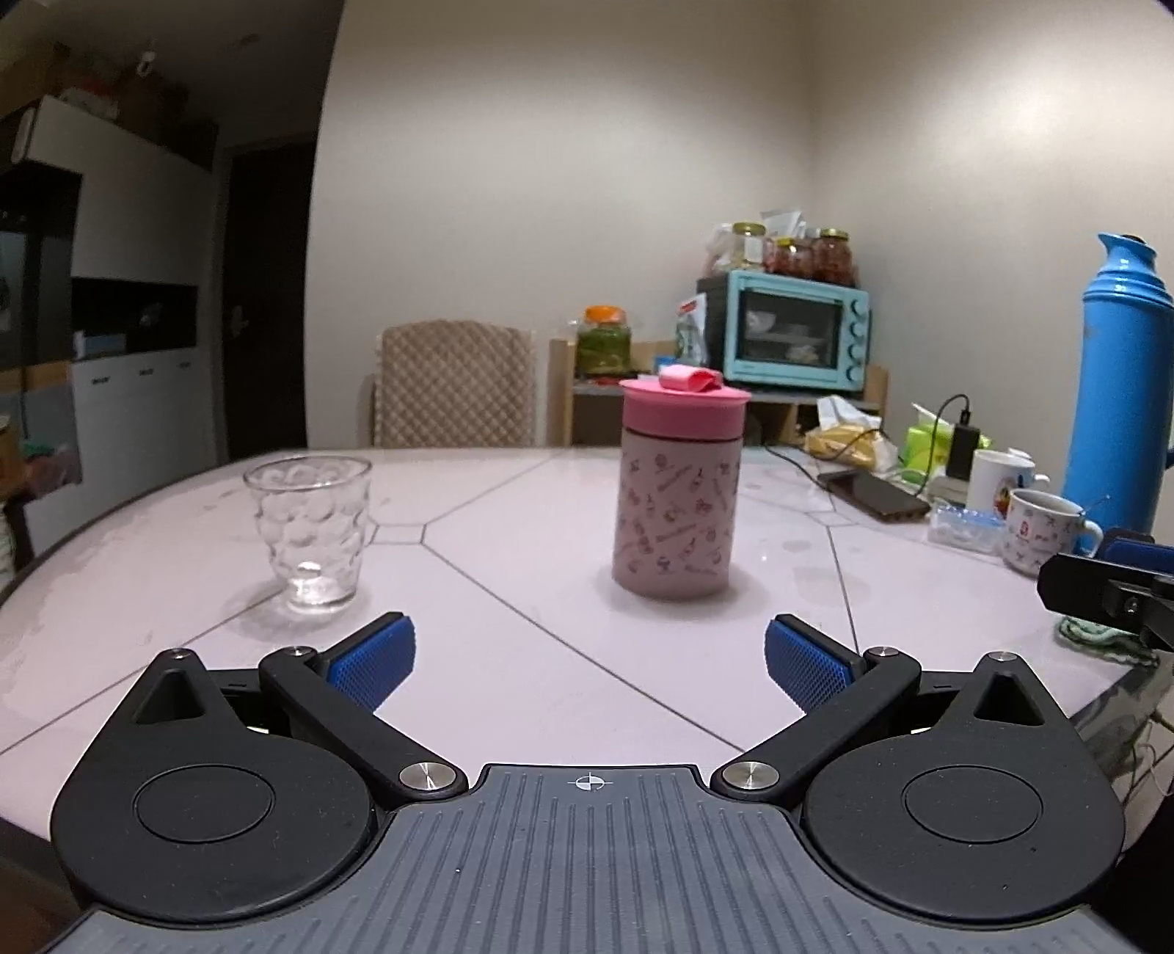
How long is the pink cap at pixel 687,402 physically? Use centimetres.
7.7 cm.
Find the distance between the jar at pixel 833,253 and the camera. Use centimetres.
About 130.2 cm.
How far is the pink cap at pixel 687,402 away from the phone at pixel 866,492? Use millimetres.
Roughly 379 mm.
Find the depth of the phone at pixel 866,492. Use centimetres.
It's 59.0 cm away.
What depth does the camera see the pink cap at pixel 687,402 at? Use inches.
About 12.8 in.
